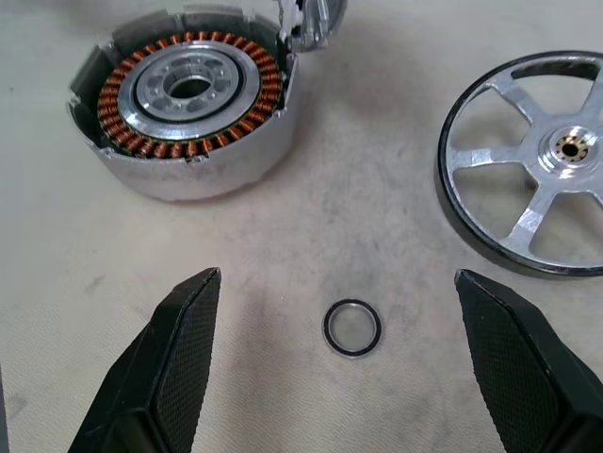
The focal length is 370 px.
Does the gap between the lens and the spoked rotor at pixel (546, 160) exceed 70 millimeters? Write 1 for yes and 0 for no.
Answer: 1
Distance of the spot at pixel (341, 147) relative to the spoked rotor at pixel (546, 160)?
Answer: It's about 78 millimeters.
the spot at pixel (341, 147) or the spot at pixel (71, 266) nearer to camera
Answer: That would be the spot at pixel (71, 266).
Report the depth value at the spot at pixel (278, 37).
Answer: It's 158 millimeters away.
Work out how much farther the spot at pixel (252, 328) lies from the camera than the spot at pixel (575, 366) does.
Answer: The spot at pixel (252, 328) is 64 millimeters farther back.
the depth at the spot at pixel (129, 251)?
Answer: Close to 144 millimeters.
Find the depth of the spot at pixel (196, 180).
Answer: About 144 millimeters from the camera.
